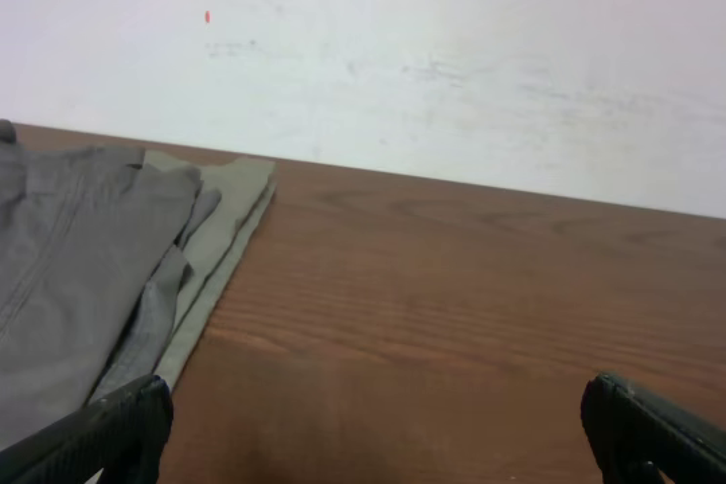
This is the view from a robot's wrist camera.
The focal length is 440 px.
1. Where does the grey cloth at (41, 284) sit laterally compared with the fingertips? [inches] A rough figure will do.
left: 9
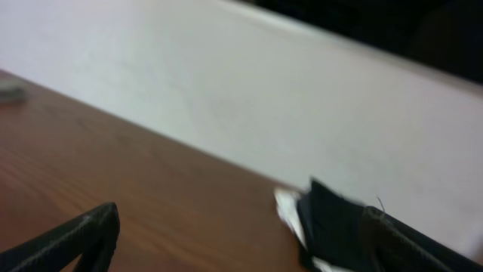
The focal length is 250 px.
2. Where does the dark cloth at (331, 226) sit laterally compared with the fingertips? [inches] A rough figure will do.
right: 6
